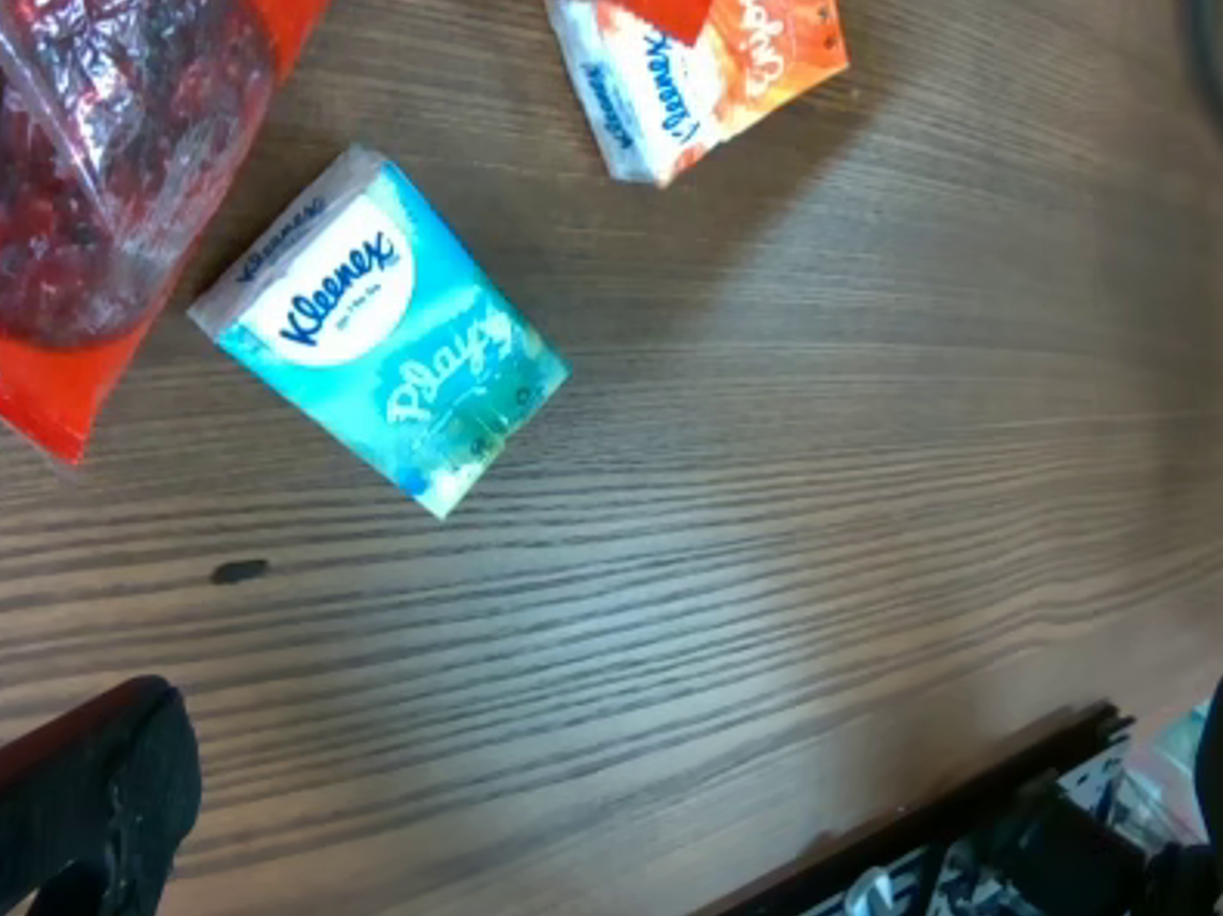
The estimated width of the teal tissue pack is 4.8 cm.
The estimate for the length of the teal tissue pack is 7.2 cm.
